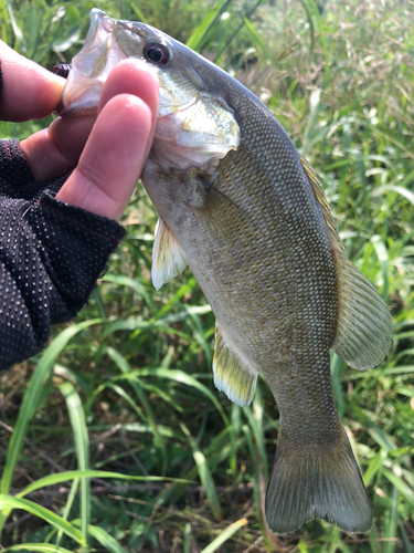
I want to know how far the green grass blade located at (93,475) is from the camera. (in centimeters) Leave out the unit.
43.4
